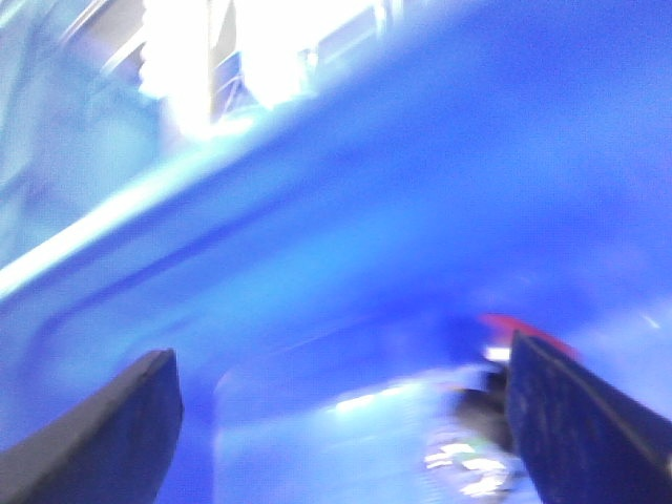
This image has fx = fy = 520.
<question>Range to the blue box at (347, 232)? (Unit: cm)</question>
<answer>23.0 centimetres.</answer>
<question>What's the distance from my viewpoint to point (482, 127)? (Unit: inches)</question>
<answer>7.2 inches.</answer>
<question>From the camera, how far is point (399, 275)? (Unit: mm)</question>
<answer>269 millimetres.</answer>
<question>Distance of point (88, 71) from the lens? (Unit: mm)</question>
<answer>454 millimetres.</answer>
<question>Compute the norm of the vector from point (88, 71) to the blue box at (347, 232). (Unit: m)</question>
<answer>0.344 metres.</answer>
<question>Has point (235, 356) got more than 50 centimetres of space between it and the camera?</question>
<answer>No.</answer>
